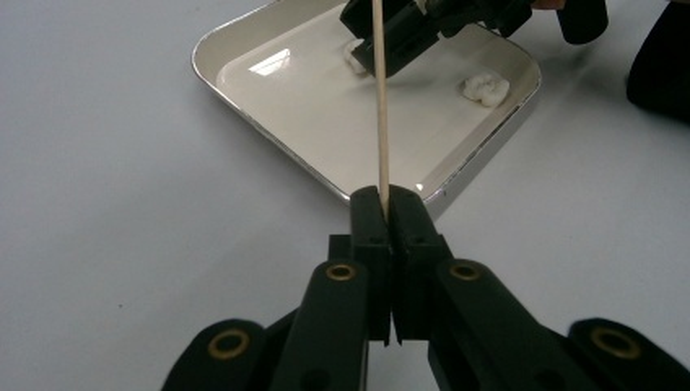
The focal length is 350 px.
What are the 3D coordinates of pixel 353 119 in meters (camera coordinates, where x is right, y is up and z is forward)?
(0.005, 0.040, 0.189)

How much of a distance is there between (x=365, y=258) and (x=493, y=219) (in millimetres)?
109

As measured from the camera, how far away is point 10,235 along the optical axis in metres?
0.142

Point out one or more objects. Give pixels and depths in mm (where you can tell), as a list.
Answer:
- thin wooden skewer (379, 98)
- tray (326, 129): 184 mm

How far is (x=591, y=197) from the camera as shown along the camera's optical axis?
0.174 meters

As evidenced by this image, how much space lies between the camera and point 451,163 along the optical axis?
0.177 meters

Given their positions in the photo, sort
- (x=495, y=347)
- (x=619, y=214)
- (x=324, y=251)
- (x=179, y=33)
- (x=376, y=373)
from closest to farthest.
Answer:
(x=495, y=347)
(x=376, y=373)
(x=324, y=251)
(x=619, y=214)
(x=179, y=33)

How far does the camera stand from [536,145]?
0.624 ft

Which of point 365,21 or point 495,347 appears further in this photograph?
point 365,21

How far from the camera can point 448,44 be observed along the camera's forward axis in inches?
9.02

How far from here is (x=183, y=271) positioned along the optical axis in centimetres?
14.0

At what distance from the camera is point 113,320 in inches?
5.04

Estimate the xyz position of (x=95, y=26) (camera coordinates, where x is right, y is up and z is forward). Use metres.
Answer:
(-0.156, 0.105, 0.218)

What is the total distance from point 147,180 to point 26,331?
7.0cm

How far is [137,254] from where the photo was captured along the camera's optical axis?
142 mm

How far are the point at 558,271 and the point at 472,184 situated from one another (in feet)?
0.173

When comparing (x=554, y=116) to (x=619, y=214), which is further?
(x=554, y=116)

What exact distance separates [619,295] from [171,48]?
265mm
